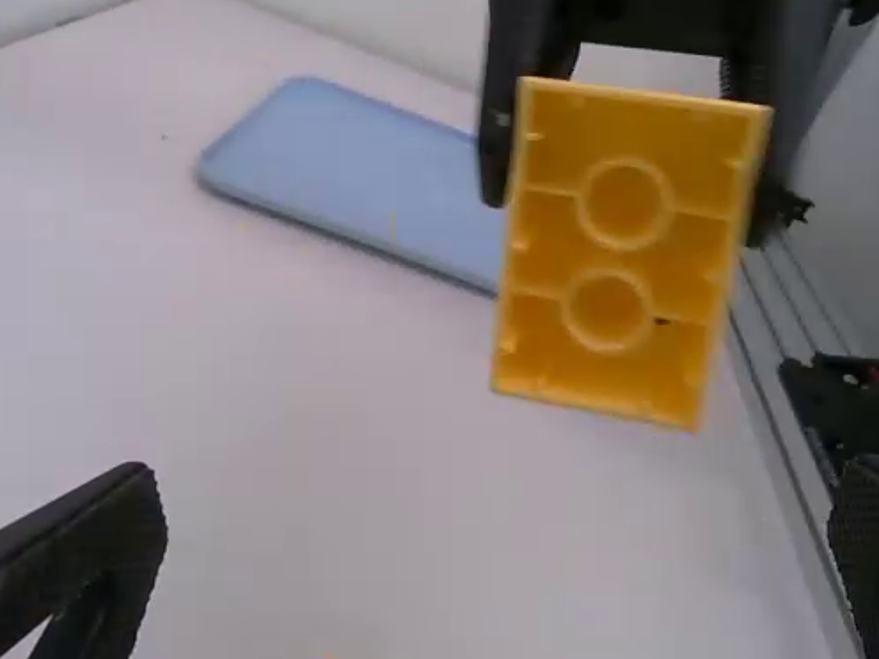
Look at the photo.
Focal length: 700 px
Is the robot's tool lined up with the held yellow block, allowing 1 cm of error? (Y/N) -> N.
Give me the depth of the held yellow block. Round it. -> 10 cm.
